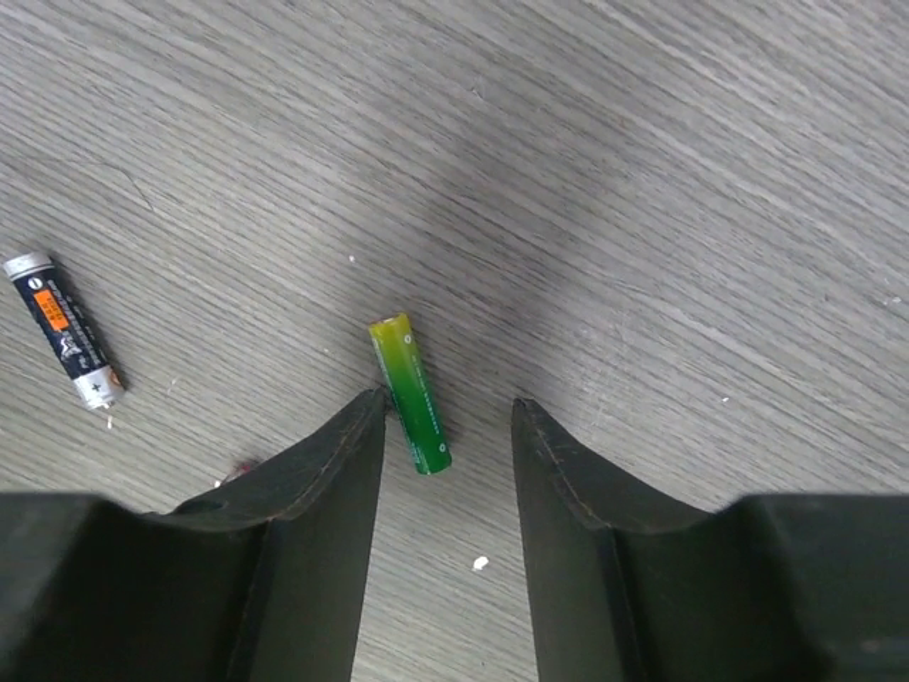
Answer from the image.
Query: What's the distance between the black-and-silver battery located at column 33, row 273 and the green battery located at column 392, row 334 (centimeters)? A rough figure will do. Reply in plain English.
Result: Taking depth into account, the black-and-silver battery located at column 33, row 273 and the green battery located at column 392, row 334 are 9 cm apart.
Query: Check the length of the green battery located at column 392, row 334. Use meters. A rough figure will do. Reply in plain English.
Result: Measured end to end, the green battery located at column 392, row 334 is approximately 0.04 m.
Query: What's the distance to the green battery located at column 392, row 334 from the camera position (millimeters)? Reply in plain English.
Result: The camera is separated from the green battery located at column 392, row 334 by 140 mm.
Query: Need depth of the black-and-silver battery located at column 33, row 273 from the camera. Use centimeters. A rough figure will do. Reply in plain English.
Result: Seen from the camera, the black-and-silver battery located at column 33, row 273 lies at a depth of 14 cm.
